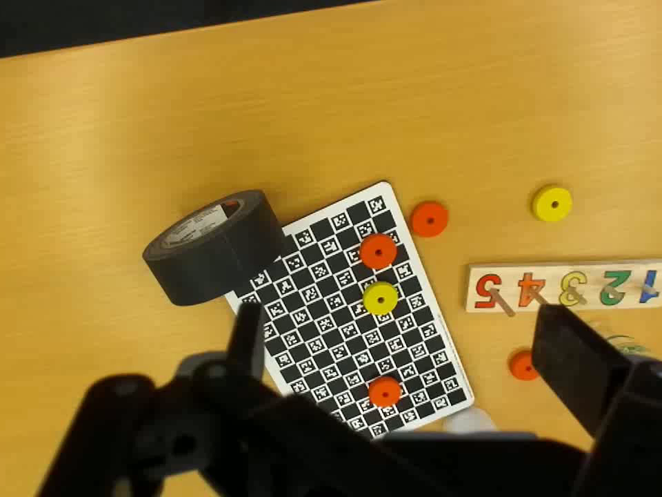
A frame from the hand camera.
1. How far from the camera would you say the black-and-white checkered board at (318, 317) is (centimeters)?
It's 54.3 centimeters away.
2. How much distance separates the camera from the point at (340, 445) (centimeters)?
Roughly 8.5 centimeters.
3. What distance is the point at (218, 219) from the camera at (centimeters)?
That's 47.2 centimeters.
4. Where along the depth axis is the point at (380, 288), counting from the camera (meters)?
It's roughly 0.537 meters from the lens.
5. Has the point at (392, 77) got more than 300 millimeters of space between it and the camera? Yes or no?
yes
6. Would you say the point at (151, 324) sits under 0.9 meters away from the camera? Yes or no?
yes
